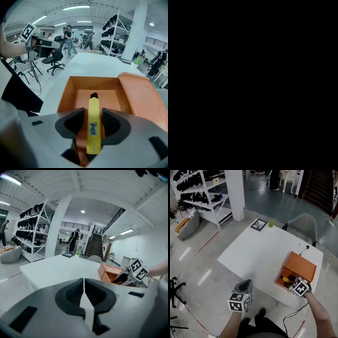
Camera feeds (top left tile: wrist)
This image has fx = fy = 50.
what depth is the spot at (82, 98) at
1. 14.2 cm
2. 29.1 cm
1
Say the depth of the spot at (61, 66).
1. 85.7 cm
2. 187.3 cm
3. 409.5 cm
2
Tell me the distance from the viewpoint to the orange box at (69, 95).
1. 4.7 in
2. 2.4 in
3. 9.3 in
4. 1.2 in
1
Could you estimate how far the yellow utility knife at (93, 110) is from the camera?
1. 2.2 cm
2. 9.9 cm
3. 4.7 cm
2
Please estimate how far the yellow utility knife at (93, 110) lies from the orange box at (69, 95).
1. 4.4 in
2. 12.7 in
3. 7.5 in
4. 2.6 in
4
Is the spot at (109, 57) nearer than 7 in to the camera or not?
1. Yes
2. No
2
